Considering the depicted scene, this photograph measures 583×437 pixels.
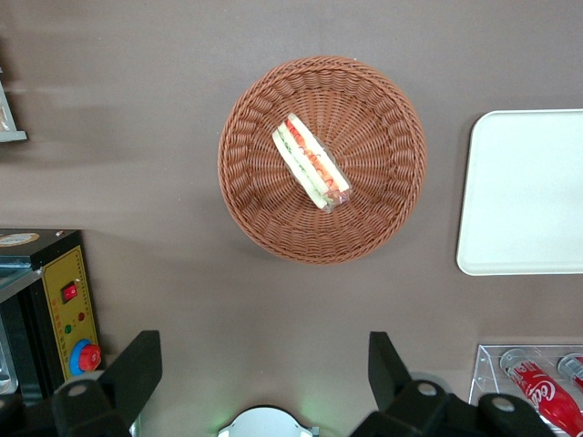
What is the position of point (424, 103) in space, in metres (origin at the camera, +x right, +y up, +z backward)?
(0.194, 0.178, -0.522)

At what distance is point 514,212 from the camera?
56.8 cm

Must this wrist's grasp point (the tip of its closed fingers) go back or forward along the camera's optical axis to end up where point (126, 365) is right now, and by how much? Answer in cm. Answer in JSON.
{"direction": "back", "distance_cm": 4.5}

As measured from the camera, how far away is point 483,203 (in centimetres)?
56.4

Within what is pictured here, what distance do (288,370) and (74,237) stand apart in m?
0.441

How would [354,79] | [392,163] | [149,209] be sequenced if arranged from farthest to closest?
[149,209] > [392,163] > [354,79]

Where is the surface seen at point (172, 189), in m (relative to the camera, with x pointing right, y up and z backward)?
(-0.195, 0.054, -0.566)

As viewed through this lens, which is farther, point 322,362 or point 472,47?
point 322,362

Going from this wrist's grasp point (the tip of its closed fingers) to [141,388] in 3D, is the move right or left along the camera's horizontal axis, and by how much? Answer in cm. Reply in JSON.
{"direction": "left", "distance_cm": 4.4}

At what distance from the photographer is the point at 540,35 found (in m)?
0.494

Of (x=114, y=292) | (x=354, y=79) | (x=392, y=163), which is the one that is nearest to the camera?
(x=354, y=79)

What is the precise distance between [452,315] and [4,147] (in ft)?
2.598

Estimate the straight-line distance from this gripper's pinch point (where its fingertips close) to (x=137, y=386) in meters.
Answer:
0.058

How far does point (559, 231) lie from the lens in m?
0.576

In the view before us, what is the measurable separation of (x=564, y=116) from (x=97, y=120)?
0.703m

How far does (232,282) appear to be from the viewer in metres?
0.614

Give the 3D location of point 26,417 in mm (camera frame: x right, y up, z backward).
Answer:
(-75, -55, -99)

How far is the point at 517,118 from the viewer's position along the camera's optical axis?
52.5 cm

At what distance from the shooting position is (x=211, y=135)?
540 mm

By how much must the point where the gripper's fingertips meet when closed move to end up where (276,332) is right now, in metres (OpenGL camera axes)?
(-0.020, -0.147, -0.479)

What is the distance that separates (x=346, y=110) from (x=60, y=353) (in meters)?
0.569

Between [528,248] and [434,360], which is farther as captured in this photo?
[434,360]

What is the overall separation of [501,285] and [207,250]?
0.510m

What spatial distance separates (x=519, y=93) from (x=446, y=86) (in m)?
0.108

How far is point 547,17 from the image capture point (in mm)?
488

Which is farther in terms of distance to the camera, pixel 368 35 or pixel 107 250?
pixel 107 250

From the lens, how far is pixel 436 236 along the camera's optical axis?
584mm
